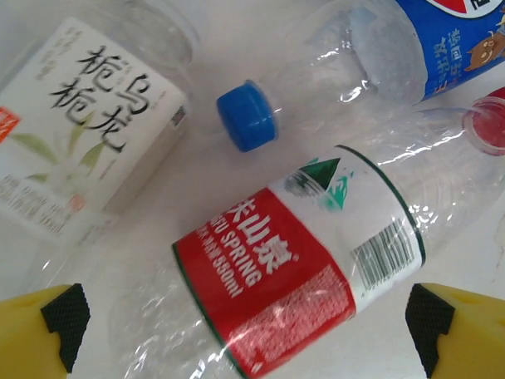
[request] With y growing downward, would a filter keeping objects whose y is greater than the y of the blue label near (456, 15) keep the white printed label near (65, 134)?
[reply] yes
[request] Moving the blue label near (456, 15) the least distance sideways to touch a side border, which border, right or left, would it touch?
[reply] right
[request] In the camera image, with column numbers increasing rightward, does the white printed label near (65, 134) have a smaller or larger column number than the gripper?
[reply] smaller
